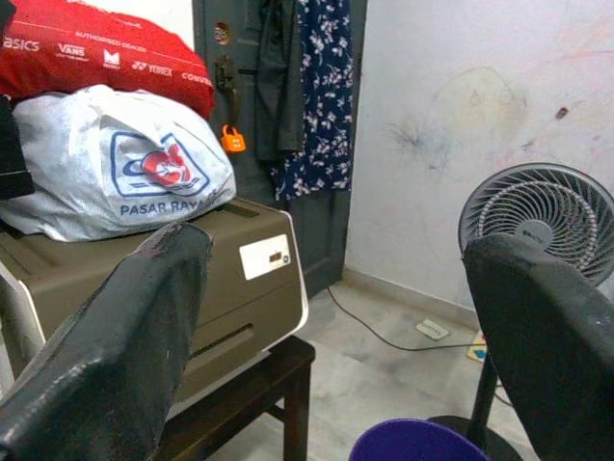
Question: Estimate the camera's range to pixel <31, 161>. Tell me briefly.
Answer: In this image, the depth of pixel <31, 161> is roughly 532 mm.

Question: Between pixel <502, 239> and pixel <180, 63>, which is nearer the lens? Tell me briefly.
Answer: Checking pixel <180, 63> against pixel <502, 239>, the one with less depth is pixel <502, 239>.

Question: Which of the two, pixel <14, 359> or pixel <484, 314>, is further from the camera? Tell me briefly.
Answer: Of pixel <14, 359> and pixel <484, 314>, the camera is farther from pixel <14, 359>.

